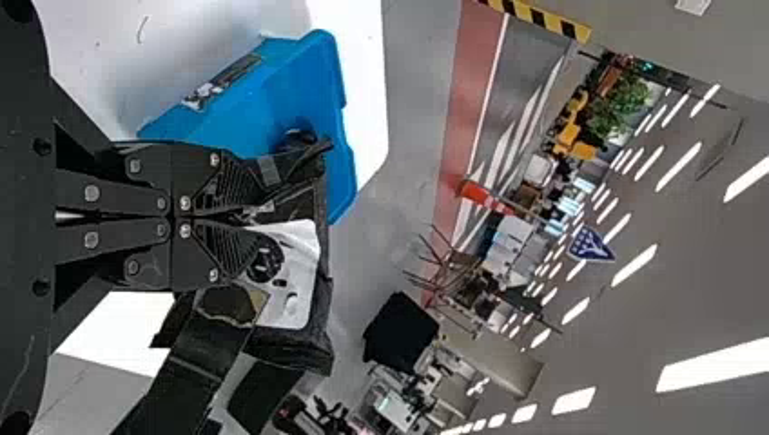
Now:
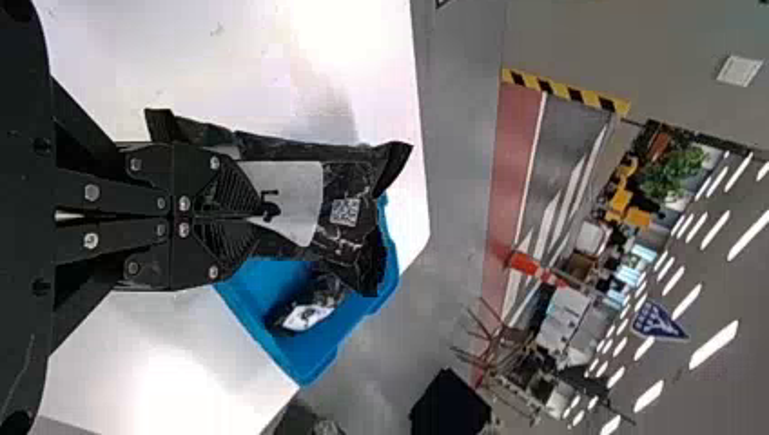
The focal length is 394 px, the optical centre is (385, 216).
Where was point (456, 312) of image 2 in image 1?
[409, 240]
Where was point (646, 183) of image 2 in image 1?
[593, 119]
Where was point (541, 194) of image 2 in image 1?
[495, 125]
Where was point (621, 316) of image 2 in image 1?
[558, 242]
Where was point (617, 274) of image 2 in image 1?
[558, 205]
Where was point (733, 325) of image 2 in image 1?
[652, 248]
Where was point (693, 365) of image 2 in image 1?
[615, 283]
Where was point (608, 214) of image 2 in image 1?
[556, 147]
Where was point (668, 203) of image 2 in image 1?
[611, 138]
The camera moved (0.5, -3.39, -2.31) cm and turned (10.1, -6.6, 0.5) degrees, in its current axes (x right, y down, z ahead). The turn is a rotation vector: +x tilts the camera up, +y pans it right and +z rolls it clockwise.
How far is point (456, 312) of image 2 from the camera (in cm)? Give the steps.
Match in image 1: (409, 240)
Lens distortion: small
Without the rotation = (409, 240) rotated by (-10.1, 6.6, -0.5) degrees = (457, 312)
Parallax in x = 457 − 456 = 1 px, too small to triangulate
Estimated depth ≈ 422.0 cm
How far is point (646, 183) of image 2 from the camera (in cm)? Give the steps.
Match in image 1: (593, 119)
Lens distortion: small
Without the rotation = (593, 119) rotated by (-10.1, 6.6, -0.5) degrees = (647, 184)
Parallax in x = 647 − 646 = 1 px, too small to triangulate
Estimated depth ≈ 958.9 cm
